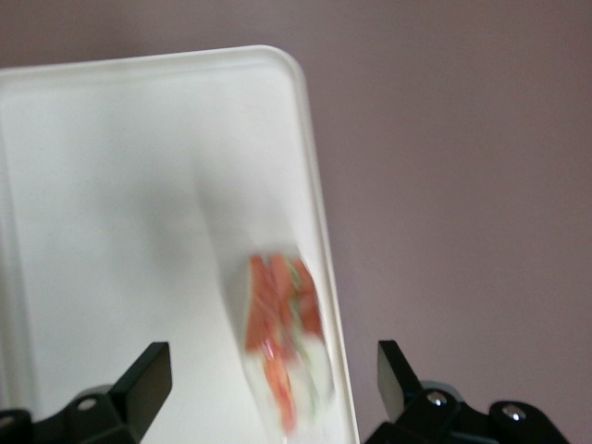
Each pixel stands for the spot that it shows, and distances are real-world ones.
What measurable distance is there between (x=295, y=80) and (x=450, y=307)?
249 millimetres

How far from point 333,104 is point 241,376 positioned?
251mm

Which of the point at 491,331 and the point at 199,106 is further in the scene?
the point at 491,331

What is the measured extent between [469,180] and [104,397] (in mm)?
328

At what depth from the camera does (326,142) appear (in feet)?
1.05

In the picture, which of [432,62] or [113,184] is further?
[432,62]

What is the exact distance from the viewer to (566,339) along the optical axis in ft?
1.11

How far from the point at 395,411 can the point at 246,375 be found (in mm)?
215

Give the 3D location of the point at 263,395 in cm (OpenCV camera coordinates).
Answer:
(-3.1, 14.5, 29.7)

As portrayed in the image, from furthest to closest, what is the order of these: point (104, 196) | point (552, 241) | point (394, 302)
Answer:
point (552, 241), point (394, 302), point (104, 196)

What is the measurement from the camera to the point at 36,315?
0.924ft

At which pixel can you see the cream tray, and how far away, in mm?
(112, 185), 294 mm

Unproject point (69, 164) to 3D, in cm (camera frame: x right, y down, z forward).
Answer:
(-18.9, -4.8, 29.1)

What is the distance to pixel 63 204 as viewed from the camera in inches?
11.35

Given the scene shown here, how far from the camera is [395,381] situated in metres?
0.11

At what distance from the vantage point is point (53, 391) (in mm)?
281

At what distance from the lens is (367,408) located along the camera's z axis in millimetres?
312

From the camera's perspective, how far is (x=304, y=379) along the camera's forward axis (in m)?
0.29

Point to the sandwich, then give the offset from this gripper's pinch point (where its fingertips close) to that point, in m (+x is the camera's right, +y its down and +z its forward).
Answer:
(282,347), offset (-0.003, 0.041, 0.114)
